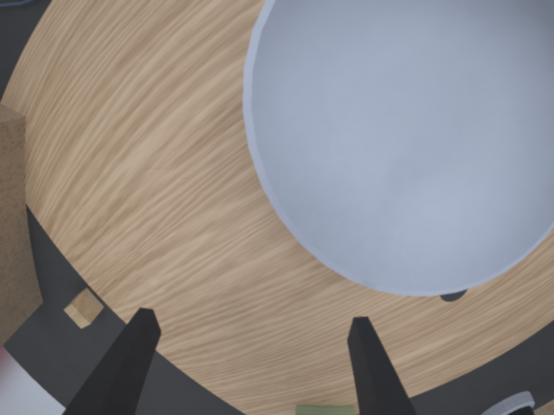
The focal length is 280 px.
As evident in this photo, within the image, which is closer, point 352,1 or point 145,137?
point 352,1

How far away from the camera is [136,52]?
4.64 inches

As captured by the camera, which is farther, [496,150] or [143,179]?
[143,179]

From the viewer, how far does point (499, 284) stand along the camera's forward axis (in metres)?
0.147

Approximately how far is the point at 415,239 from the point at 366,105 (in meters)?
0.067

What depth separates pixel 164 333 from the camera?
0.203 meters

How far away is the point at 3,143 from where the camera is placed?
12.6cm

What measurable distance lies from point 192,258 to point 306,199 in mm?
89

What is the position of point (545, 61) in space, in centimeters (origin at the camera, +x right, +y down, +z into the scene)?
(12.6, -6.8, 7.5)

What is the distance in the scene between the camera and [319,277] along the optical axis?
0.159 m

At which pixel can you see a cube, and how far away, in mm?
[84, 309], 187 mm

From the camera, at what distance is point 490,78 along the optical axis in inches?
3.83

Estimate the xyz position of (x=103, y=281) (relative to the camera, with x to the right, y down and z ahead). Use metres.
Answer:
(-0.139, 0.059, 0.189)

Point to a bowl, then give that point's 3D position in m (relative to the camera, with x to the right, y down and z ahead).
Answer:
(406, 135), at (0.059, -0.033, 0.116)

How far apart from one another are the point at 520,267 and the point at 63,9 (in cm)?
34.5

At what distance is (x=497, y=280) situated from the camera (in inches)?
5.72

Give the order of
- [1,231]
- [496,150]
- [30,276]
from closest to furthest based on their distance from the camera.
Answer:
[496,150]
[1,231]
[30,276]

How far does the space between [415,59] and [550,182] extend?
0.092 meters

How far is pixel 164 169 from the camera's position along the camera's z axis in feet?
0.469
